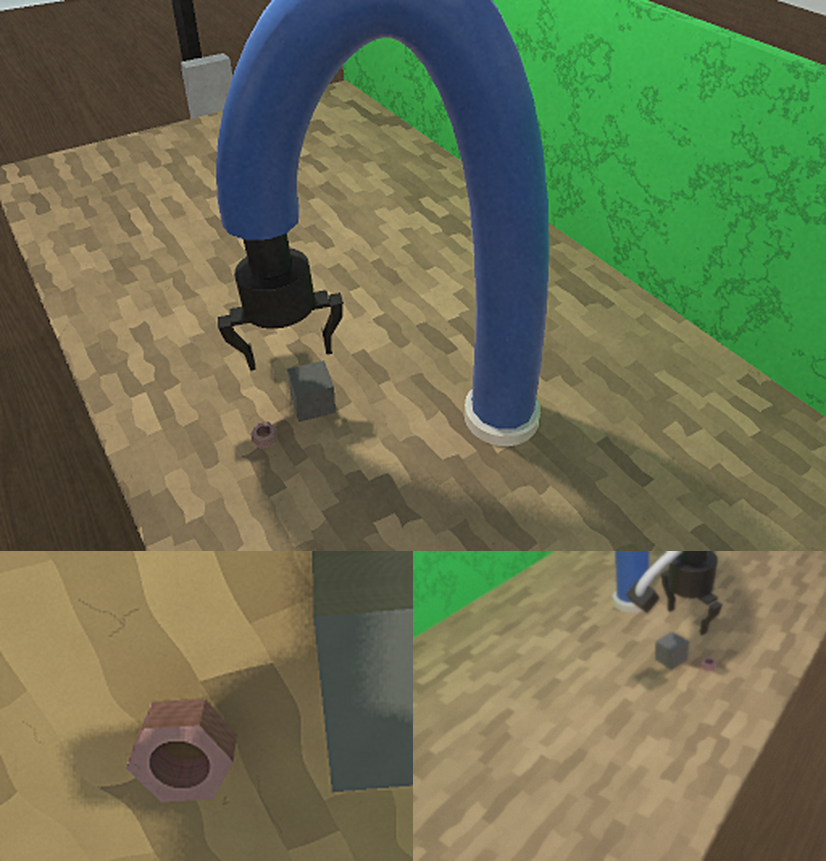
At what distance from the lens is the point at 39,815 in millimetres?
243

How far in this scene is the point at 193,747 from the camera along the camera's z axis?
0.731 ft

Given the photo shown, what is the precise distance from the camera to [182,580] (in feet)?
0.636

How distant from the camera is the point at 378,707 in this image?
155mm
